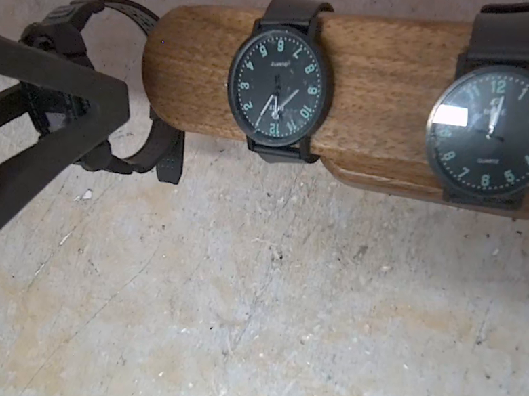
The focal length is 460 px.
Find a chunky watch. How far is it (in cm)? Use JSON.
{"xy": [280, 76], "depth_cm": 17.0}
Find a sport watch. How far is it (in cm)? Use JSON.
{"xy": [497, 127], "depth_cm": 14.0}
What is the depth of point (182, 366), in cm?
27.0
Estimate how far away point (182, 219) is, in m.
0.281
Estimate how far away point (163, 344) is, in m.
0.276
